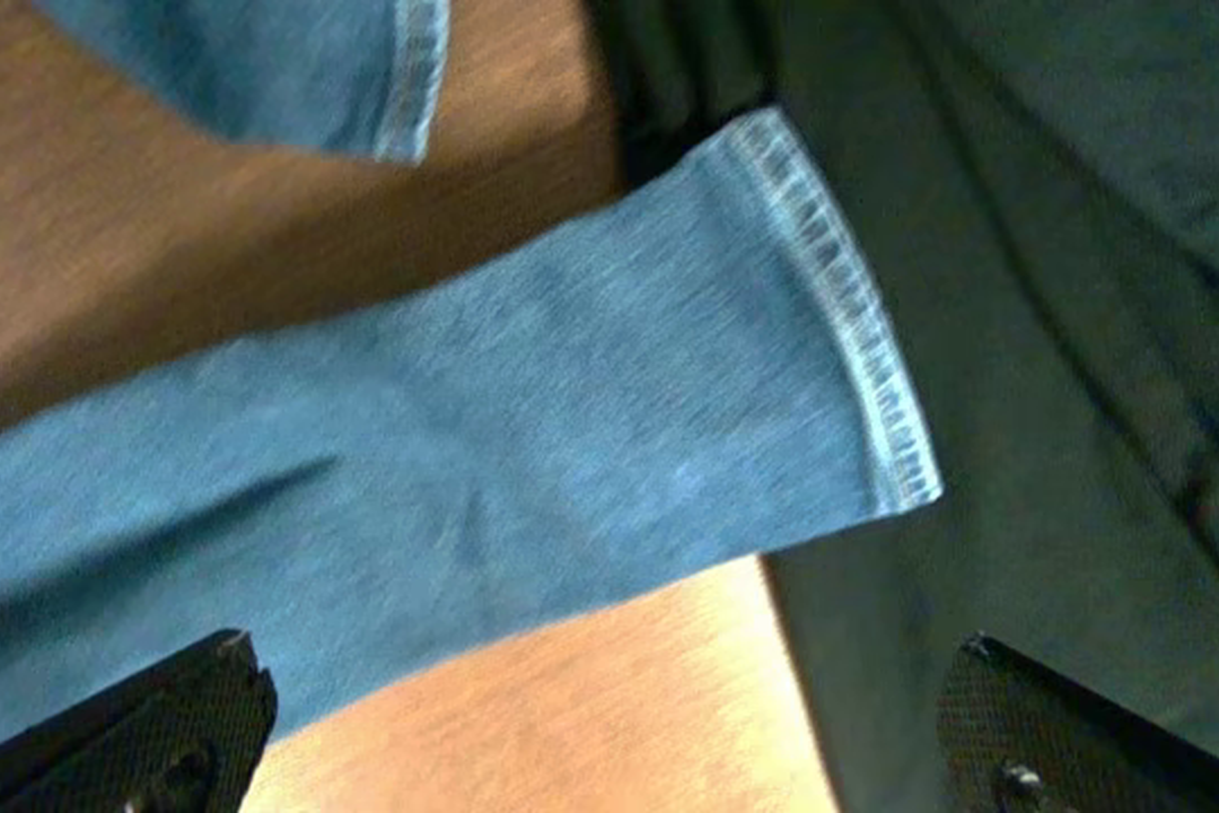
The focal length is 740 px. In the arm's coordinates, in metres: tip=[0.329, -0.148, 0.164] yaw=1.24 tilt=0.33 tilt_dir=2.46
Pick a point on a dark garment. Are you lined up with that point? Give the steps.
Dark garment: at (1068, 150)
Spot straight below the gripper: (550, 455)
Offset right in the picture: about 0.158 m
Offset up in the picture: about 0.099 m
Picture right, in the arm's axes = (cos(yaw), sin(yaw)) = (cos(1.24), sin(1.24)) = (0.325, 0.946)
Picture up, in the arm's axes = (-sin(yaw), cos(yaw)) = (-0.946, 0.325)
Move = offset right * picture right + offset up * picture up = 0.158 * (0.325, 0.946) + 0.099 * (-0.946, 0.325) = (-0.042, 0.182) m
Goal = tip + move = (0.329, -0.148) + (-0.042, 0.182) = (0.287, 0.034) m
Distance to move = sqrt((-0.042)^2 + 0.182^2) = 0.187 m
Lined up (within 0.02 m)? 0.187 >= 0.02, so no
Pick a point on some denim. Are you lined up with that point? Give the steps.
Denim: at (407, 477)
Spot straight below the gripper: (550, 455)
Offset right in the picture: about -0.049 m
Offset up in the picture: about -0.008 m
Picture right, in the arm's axes = (cos(yaw), sin(yaw)) = (cos(1.24), sin(1.24)) = (0.325, 0.946)
Picture up, in the arm's axes = (-sin(yaw), cos(yaw)) = (-0.946, 0.325)
Move = offset right * picture right + offset up * picture up = -0.049 * (0.325, 0.946) + (-0.008) * (-0.946, 0.325) = (-0.008, -0.049) m
Goal = tip + move = (0.329, -0.148) + (-0.008, -0.049) = (0.321, -0.197) m
Distance to move = sqrt((-0.008)^2 + (-0.049)^2) = 0.050 m
Lined up (within 0.02 m)? 0.050 >= 0.02, so no
